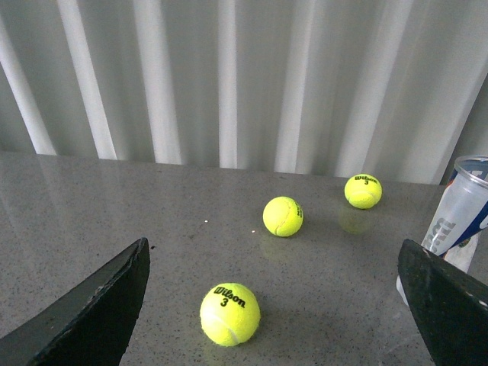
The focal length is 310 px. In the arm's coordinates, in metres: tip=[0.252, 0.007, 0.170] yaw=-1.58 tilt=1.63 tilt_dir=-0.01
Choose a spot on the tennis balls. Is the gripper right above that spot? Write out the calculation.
Tennis balls: at (229, 314)
Spot straight below the gripper: below the image
Error right in the image ≈ -0.016 m
Error up in the image ≈ 0.151 m
Image right, in the arm's axes = (cos(yaw), sin(yaw)) = (cos(-1.58), sin(-1.58)) = (-0.009, -1.000)
Image up, in the arm's axes = (-sin(yaw), cos(yaw)) = (1.000, -0.009)
Move = error right * image right + error up * image up = -0.016 * (-0.009, -1.000) + 0.151 * (1.000, -0.009) = (0.151, 0.015) m
Goal = tip + move = (0.252, 0.007) + (0.151, 0.015) = (0.403, 0.022) m
Length of the move = sqrt(0.151^2 + 0.015^2) = 0.152 m
Lined up (within 0.02 m)? 0.152 >= 0.02, so no
